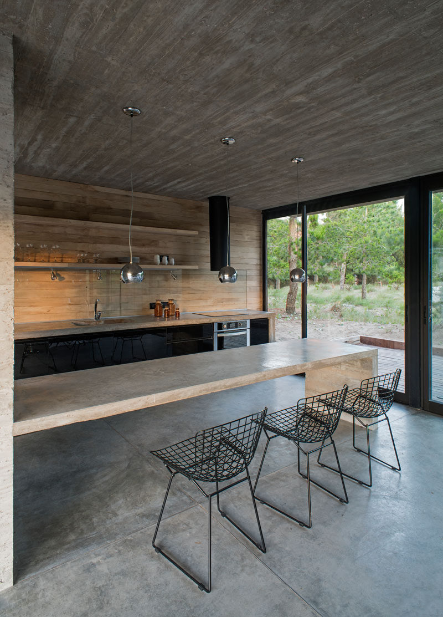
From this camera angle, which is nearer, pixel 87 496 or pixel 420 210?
pixel 87 496

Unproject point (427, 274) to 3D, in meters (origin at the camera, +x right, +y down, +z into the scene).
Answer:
(2.29, -0.38, 4.18)

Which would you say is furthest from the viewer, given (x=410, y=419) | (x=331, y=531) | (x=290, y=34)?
(x=410, y=419)

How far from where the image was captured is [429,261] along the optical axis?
4.16 meters

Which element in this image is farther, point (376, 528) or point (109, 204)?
point (109, 204)

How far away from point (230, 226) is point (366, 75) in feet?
12.7

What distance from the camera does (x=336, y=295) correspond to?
5.33 meters

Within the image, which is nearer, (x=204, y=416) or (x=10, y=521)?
(x=10, y=521)

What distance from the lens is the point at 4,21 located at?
1717mm

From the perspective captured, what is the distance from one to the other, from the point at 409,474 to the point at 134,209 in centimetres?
432

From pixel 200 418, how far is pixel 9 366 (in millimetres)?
2562

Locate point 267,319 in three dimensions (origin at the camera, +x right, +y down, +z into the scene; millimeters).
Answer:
(712, 171, 5766)

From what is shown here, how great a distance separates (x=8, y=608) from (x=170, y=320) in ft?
11.0

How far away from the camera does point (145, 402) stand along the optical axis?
2135 mm

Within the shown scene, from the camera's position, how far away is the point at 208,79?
2172 mm

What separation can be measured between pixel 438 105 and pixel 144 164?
102 inches

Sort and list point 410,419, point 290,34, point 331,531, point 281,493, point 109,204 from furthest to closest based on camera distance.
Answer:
point 109,204, point 410,419, point 281,493, point 331,531, point 290,34

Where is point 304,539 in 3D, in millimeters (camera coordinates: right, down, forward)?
(482, 1337, 2168)

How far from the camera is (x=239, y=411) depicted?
4293mm

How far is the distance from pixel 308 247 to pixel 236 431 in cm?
325

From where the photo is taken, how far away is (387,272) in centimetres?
461

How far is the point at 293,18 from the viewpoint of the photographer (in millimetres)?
1673

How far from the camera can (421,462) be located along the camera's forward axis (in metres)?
3.08
